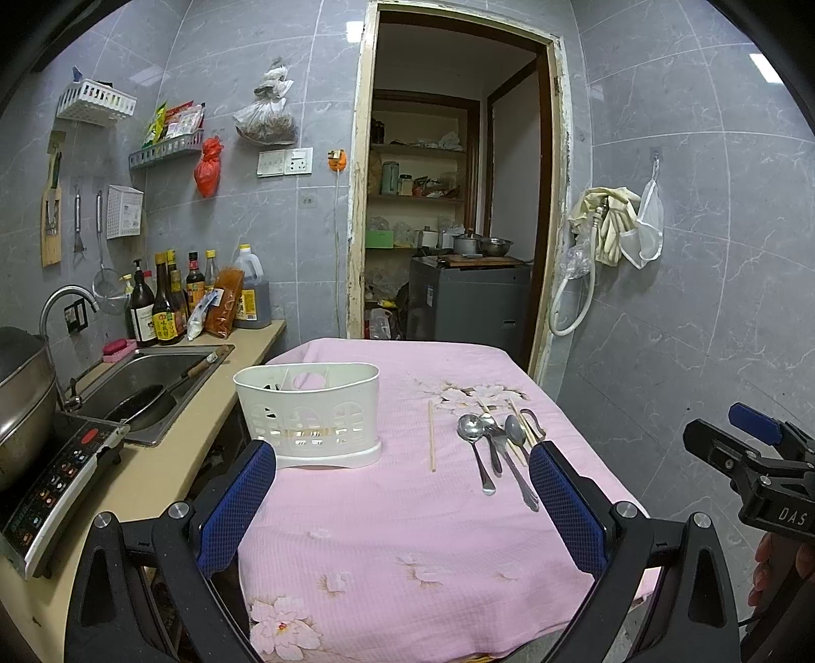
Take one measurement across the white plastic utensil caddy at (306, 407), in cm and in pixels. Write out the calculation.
Actual size ≈ 14.1 cm
Opposite edges: (306, 362), (308, 467)
Size in pixels = √((308 - 306)² + (467 - 362)²) = 105 px
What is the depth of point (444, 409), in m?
0.549
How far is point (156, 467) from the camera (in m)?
0.325
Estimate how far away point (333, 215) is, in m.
0.865
